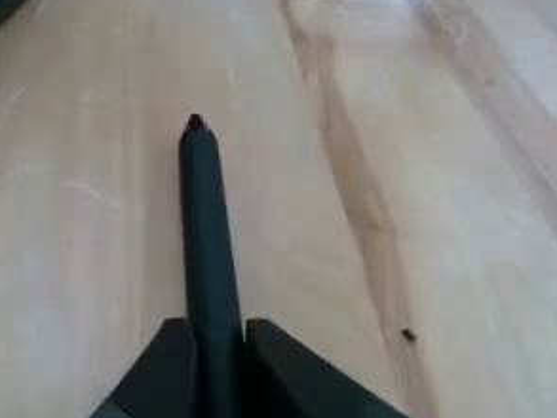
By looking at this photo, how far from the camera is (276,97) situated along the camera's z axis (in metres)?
0.196

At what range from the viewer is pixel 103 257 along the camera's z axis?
0.134 m

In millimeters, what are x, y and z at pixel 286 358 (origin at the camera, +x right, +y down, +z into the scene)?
(1, 21, 89)

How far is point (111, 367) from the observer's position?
0.378 ft

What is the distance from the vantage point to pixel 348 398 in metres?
0.077

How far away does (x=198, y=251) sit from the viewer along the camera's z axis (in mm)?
128

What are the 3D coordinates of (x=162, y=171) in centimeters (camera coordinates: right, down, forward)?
(-3.1, -1.0, 16.0)

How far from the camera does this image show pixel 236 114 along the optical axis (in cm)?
18.6

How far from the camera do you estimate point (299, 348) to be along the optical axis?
95 mm

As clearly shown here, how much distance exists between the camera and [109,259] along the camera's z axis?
134 mm

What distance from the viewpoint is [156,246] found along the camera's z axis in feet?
0.459
